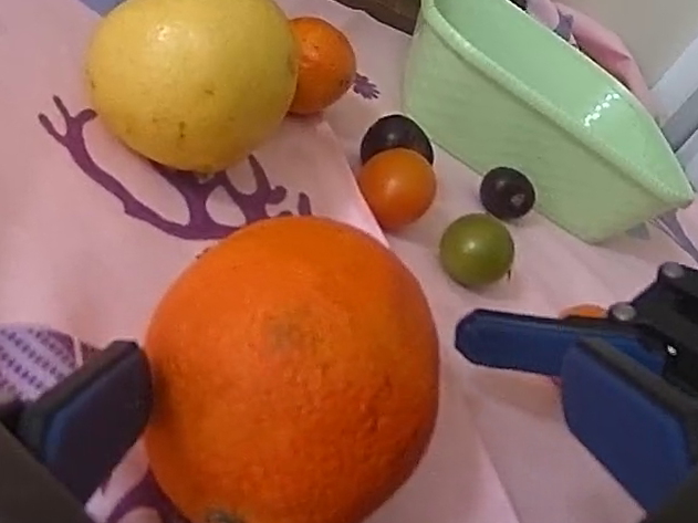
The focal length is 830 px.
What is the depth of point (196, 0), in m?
0.234
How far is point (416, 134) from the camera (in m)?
0.331
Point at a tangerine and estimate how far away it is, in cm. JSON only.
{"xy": [291, 348], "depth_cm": 14.4}
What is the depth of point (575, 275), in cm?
38.3
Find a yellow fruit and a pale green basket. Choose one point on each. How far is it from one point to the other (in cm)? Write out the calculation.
Yellow fruit: pixel (193, 69), depth ~ 22.6 cm
Pale green basket: pixel (500, 89), depth ~ 37.7 cm
Offset across the image ~ 11.0 cm
Depth offset = 37.7 - 22.6 = 15.1 cm
Total distance = sqrt(offset across the image**2 + depth offset**2) = sqrt(11.0**2 + 15.1**2) = 18.7 cm
